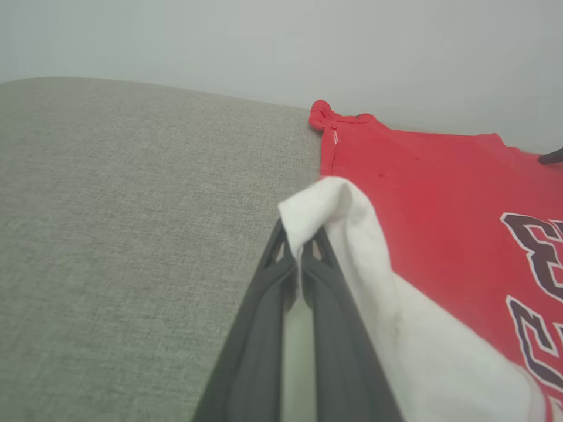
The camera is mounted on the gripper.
Which of these two is further from the camera: the spot at column 481, row 172, the spot at column 155, row 261?
=> The spot at column 481, row 172
Which of these two is further from the camera: the spot at column 182, row 347, the spot at column 505, row 272?
=> The spot at column 505, row 272
Which of these two is further from the camera: the spot at column 521, row 118, the spot at column 180, row 152?
=> The spot at column 521, row 118
How far does the camera sit from the spot at column 74, row 172, in centimetres?
=> 20.4 cm
what is distance between the spot at column 180, row 152 and the spot at column 182, row 347
(Unit: centimetres)
=> 15.3 cm
